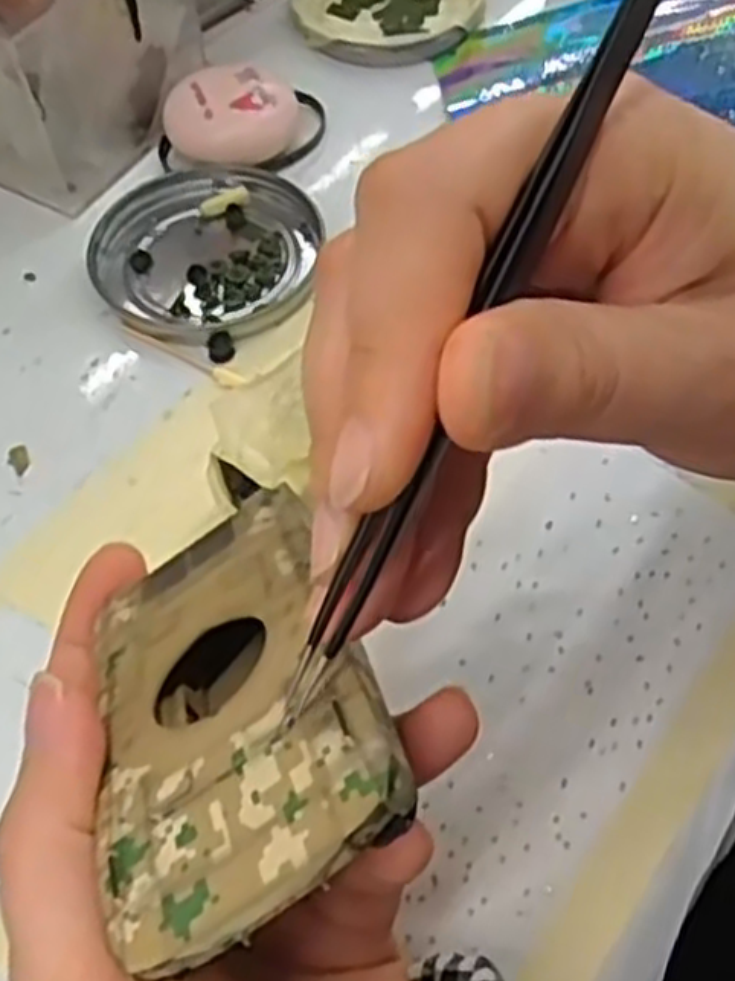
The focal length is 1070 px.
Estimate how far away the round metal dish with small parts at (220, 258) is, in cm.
37.1
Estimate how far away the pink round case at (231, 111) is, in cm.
39.8
